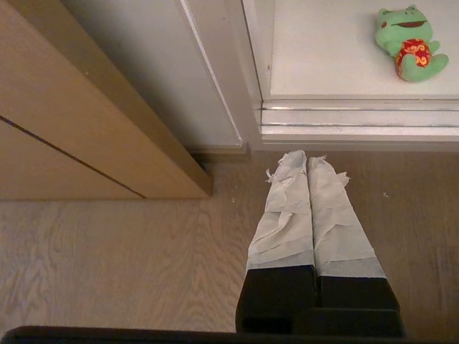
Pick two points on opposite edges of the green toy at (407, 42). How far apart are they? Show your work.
True size ~ 10.8 cm
Endpoints: (388, 53), (431, 29)
Size in the image = sqrt((431 - 388)**2 + (53 - 29)**2) = 49 px
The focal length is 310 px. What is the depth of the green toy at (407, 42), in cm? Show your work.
Depth = focal length * true size / size in the image = 310 * 10.8 / 49 = 68.3 cm
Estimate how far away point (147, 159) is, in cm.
49.4
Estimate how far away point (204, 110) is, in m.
0.568
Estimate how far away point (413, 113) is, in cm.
69.0
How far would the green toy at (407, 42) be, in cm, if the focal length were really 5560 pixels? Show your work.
Depth = focal length * true size / size in the image = 5560 * 10.8 / 49 = 1225.5 cm
